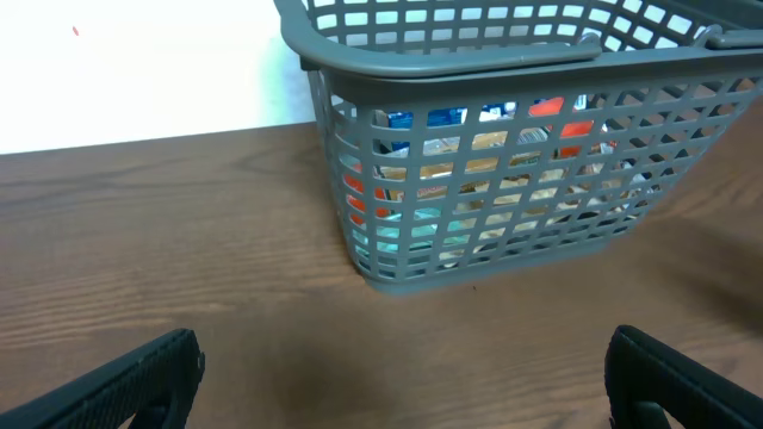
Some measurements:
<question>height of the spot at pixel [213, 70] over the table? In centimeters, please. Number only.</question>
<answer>10.7</answer>
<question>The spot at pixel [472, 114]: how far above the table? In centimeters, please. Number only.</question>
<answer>23.6</answer>
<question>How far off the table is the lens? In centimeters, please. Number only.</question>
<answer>36.2</answer>
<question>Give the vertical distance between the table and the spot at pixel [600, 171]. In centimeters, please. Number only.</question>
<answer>16.0</answer>
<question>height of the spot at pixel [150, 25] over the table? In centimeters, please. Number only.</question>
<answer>17.6</answer>
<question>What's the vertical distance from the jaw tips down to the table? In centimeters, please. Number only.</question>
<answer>27.2</answer>
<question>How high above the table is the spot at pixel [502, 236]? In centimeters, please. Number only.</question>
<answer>8.4</answer>
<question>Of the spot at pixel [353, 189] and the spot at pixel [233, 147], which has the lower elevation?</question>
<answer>spot at pixel [233, 147]</answer>
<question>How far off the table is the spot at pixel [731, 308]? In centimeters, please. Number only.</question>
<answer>0.0</answer>
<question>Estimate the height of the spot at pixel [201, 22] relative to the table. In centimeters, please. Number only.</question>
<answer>17.6</answer>
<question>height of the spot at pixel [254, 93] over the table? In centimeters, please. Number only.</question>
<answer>6.2</answer>
